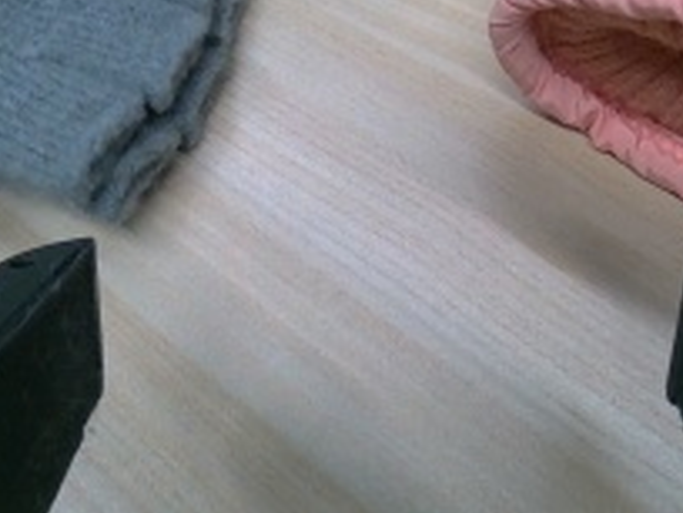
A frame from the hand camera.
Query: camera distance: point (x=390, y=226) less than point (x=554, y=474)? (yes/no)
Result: No
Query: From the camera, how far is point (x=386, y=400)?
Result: Looks like 5.0 inches.
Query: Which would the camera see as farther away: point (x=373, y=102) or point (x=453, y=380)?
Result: Point (x=373, y=102) is the farther one.
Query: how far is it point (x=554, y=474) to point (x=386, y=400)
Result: Close to 1.2 inches.
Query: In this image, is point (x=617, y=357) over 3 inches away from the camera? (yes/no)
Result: Yes
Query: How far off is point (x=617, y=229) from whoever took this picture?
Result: Around 5.5 inches.
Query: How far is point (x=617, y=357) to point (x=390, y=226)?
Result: About 1.8 inches apart.
